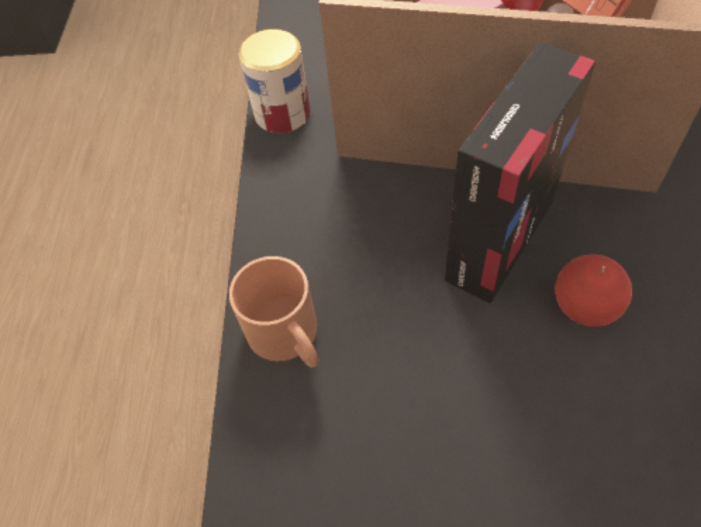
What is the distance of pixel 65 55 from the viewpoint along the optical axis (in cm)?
225.0

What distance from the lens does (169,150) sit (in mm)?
1967

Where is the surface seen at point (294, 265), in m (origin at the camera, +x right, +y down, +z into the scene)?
(-0.054, 0.002, 0.626)

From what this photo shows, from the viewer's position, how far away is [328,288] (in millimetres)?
702

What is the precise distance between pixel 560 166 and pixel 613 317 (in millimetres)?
166

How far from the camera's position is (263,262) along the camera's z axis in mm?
636

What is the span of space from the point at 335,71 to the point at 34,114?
5.751 feet

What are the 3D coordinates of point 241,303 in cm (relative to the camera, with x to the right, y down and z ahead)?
(-10.9, 4.0, 64.8)

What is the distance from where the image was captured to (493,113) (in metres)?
0.54

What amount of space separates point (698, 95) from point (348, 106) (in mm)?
359

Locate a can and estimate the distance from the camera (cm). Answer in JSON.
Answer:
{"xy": [275, 81], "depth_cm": 75.7}

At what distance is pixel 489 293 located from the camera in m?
0.66

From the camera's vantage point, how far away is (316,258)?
0.72 meters

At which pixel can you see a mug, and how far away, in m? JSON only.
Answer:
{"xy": [273, 300], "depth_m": 0.693}

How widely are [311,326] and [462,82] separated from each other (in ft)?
0.97

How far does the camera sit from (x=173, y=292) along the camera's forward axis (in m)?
1.69

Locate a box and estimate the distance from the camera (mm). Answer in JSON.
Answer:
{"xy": [513, 168], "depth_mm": 509}
